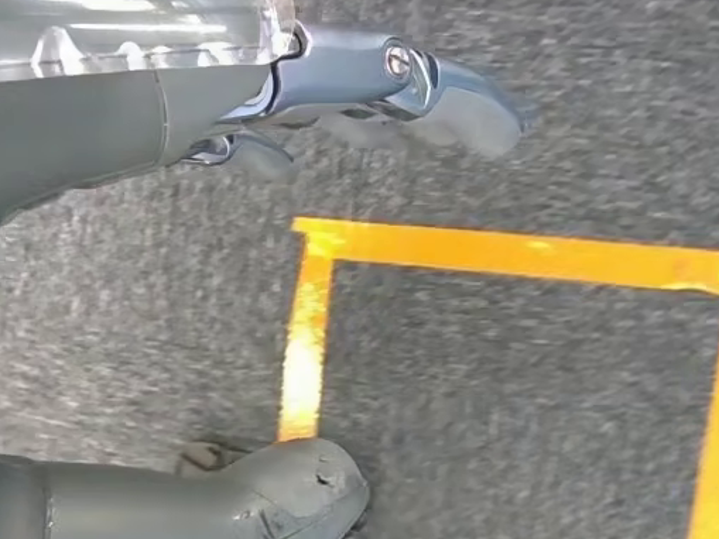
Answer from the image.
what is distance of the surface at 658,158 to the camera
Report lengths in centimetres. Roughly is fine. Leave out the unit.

37

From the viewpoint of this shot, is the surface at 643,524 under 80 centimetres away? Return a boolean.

True

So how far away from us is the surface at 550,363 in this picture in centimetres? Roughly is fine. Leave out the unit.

38

